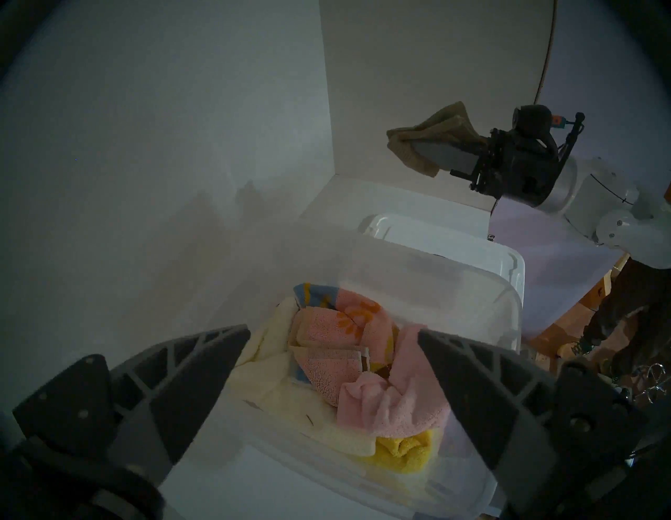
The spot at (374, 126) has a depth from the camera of 71cm.
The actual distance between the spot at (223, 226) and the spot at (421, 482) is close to 58cm.
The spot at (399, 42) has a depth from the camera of 51cm.
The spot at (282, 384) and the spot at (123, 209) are 36cm apart.
